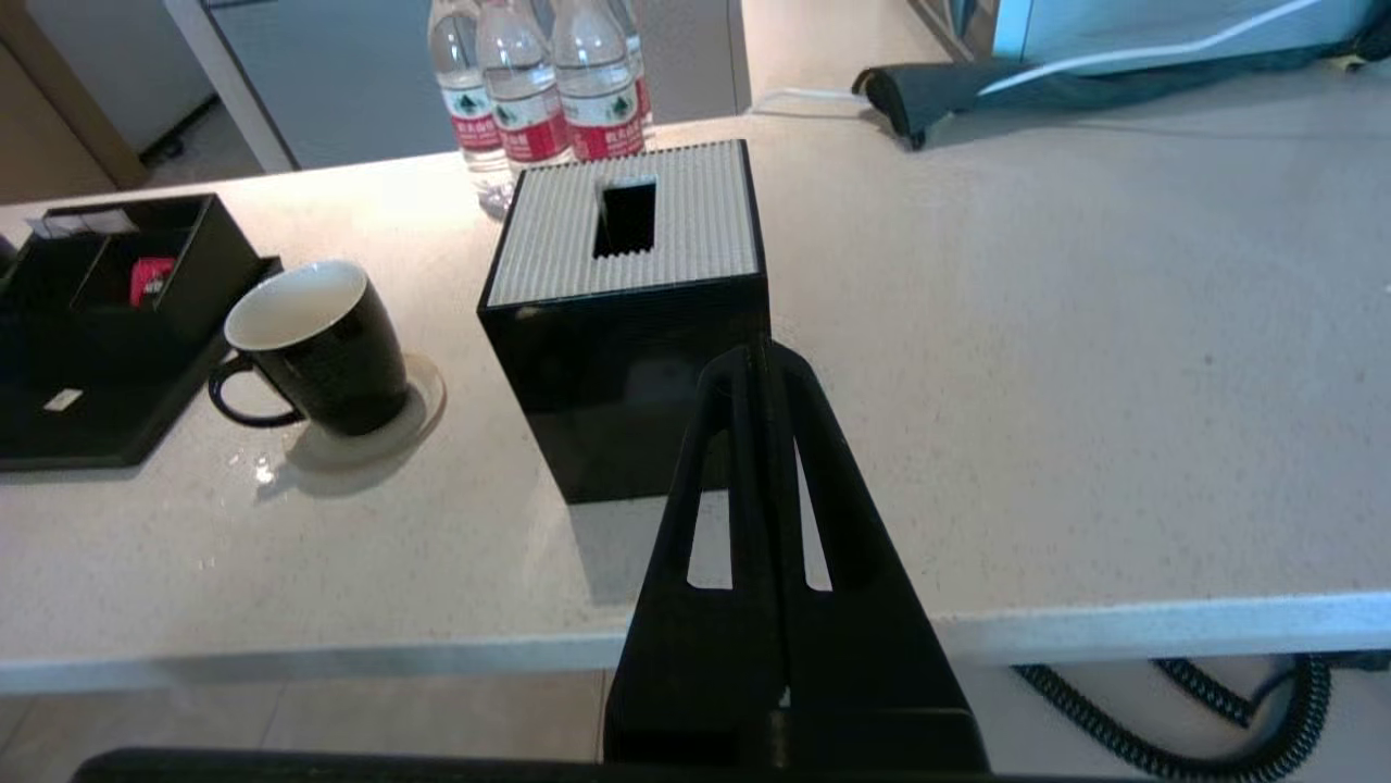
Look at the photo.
Do you know how wide the tissue box at (626, 306) is?
Options: 12.6 centimeters | 6.5 centimeters | 1.7 centimeters | 3.3 centimeters
Answer:
12.6 centimeters
Longest side of the tissue box at (626, 306) — how long?
Options: 11.8 centimeters | 18.5 centimeters
Answer:
18.5 centimeters
